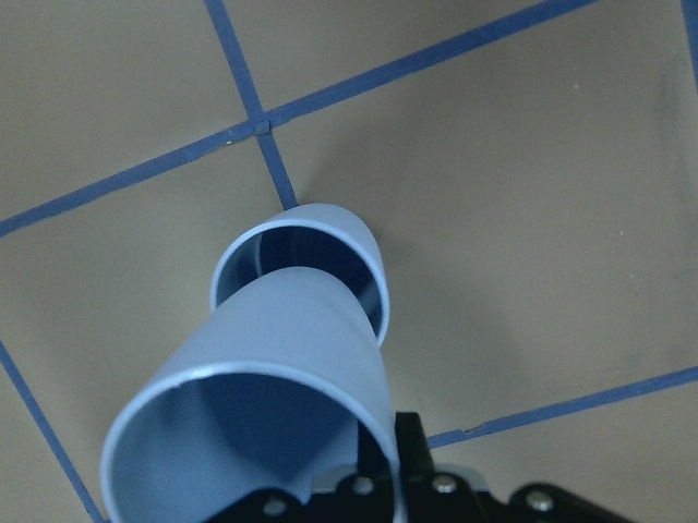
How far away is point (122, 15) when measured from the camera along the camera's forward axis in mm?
292

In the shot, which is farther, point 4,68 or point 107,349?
point 107,349

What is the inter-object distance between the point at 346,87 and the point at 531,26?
106 millimetres

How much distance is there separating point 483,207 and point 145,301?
0.747ft

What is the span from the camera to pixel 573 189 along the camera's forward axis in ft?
0.97

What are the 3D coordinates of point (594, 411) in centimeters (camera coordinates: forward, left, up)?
(33.2, -16.0, -9.8)

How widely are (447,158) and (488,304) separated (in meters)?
0.10

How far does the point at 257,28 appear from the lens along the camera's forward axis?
287 mm

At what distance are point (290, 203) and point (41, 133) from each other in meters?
0.16

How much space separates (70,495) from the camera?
392 millimetres

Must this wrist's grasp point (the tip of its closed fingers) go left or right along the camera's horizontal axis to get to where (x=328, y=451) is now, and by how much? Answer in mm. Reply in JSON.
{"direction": "left", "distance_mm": 20}

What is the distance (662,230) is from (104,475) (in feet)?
1.00

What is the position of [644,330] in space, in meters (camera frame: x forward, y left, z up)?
(0.314, -0.182, -0.043)

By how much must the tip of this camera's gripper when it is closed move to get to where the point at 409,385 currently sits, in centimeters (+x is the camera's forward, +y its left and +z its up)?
(17.9, -2.7, -2.5)

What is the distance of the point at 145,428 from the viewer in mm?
149

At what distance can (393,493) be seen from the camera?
112 millimetres

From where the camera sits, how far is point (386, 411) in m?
0.14

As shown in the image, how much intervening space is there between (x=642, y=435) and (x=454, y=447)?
123mm

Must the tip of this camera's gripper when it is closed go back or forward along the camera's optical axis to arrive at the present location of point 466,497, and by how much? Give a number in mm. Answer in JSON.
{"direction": "back", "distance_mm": 51}

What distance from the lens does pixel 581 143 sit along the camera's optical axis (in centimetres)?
28.8

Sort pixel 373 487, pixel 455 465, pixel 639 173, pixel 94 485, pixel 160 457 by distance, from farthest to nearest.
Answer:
pixel 94 485 > pixel 455 465 > pixel 639 173 > pixel 160 457 > pixel 373 487

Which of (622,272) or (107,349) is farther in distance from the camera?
(107,349)

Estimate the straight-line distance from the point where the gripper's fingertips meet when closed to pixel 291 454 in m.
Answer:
0.04

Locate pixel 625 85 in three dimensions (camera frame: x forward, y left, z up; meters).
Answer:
(0.278, -0.151, 0.097)

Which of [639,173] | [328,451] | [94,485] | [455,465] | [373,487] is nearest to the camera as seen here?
[373,487]

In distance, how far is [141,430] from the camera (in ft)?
0.48
